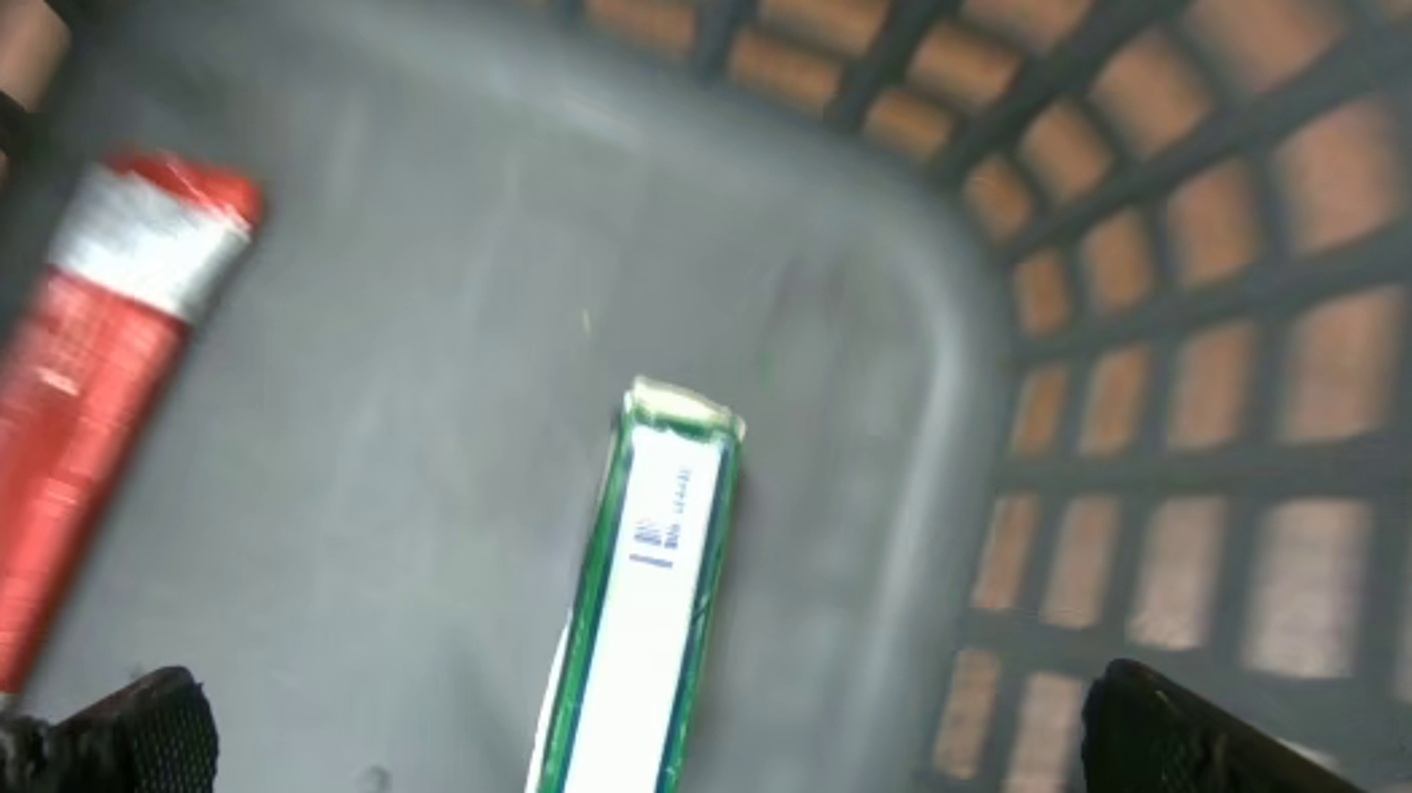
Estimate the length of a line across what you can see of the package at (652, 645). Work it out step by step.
Actual span ≈ 3.0 cm
Edge pixels: (569, 629), (703, 656)
Span in pixels = sqrt((703 - 569)^2 + (656 - 629)^2) = 137 px
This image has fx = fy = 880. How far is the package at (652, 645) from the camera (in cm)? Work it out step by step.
Distance = focal length * actual span / span in pixels = 880 * 3.0 / 137 = 19.3 cm
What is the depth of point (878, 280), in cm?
22.1
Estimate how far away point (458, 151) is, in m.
0.214
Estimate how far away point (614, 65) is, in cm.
21.0
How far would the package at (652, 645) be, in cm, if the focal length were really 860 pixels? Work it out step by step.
Distance = focal length * actual span / span in pixels = 860 * 3.0 / 137 = 18.8 cm
